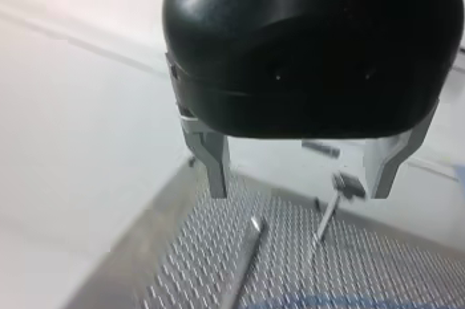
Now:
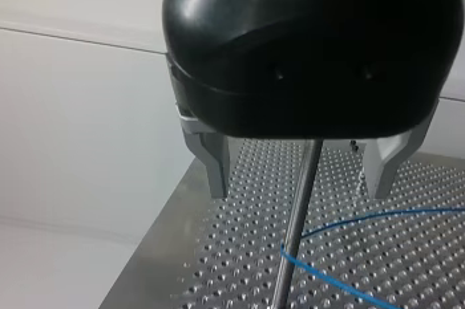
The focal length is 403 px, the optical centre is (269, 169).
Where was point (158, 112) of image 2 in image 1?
[135, 128]
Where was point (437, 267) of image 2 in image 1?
out of view
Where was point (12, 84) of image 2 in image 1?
out of view
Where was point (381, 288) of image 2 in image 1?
out of view
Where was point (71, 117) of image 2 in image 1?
[45, 118]
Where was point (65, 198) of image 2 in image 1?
[23, 197]
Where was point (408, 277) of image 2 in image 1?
out of view
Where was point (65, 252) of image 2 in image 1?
[11, 253]
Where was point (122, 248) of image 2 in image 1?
[72, 258]
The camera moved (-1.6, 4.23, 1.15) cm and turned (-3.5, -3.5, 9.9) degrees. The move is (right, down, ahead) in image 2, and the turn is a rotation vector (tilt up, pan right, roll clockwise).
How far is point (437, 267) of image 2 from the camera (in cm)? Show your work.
Same point in image 1: out of view, so can't triangulate
Depth by eye ≈ 41.6 cm
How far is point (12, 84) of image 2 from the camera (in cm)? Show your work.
Same point in image 1: out of view, so can't triangulate
Depth by eye ≈ 122.9 cm
